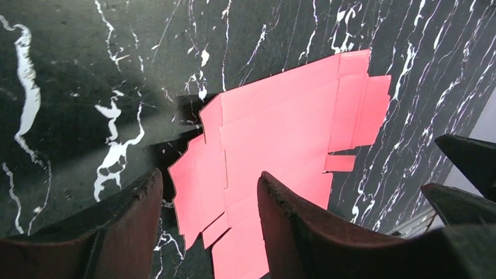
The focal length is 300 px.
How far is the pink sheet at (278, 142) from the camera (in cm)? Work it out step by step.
Actual span ~ 21.7 cm
Edge pixels: (186, 244), (363, 50)
Span in pixels = sqrt((363 - 186)**2 + (244 - 50)**2) = 263 px
Distance from the camera = focal length * actual span / span in pixels = 300 * 21.7 / 263 = 24.8 cm
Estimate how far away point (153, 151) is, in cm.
18.1
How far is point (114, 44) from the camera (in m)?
0.143
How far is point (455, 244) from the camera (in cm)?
3.2
